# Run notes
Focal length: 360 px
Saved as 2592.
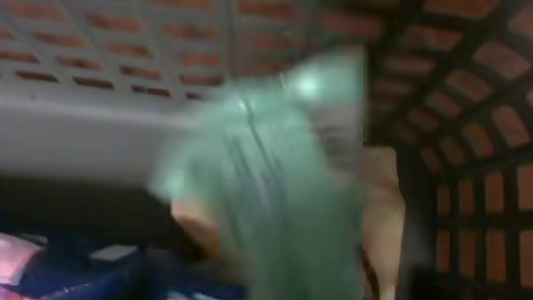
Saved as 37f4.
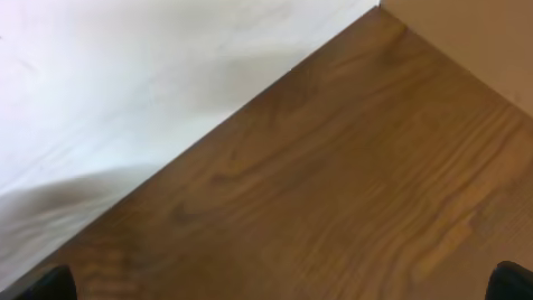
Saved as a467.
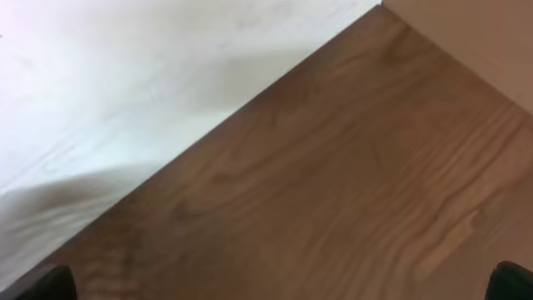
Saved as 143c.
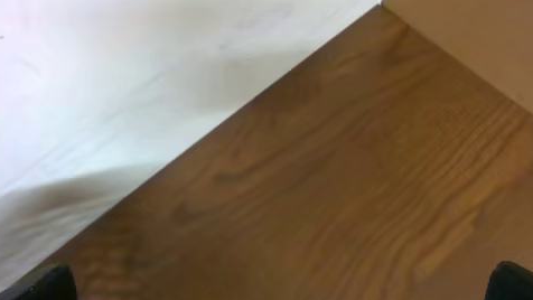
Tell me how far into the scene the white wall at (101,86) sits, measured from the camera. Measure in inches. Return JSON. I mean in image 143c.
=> {"value_in": 15.4}
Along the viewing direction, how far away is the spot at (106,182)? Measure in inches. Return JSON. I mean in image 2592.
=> {"value_in": 10.3}
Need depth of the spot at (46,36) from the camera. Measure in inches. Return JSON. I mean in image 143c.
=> {"value_in": 12.8}
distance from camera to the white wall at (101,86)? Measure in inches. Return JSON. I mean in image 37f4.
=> {"value_in": 15.7}
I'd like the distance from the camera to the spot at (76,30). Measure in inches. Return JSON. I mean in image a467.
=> {"value_in": 13.3}
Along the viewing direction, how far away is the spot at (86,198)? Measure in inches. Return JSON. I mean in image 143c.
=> {"value_in": 19.9}
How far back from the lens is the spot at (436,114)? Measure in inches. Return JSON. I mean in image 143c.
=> {"value_in": 19.7}
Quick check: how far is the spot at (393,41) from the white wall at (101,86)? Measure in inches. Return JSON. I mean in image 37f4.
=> {"value_in": 16.8}
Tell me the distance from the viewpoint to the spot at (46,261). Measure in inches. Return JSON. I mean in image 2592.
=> {"value_in": 7.8}
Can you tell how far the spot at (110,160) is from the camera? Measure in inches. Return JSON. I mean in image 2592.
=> {"value_in": 10.4}
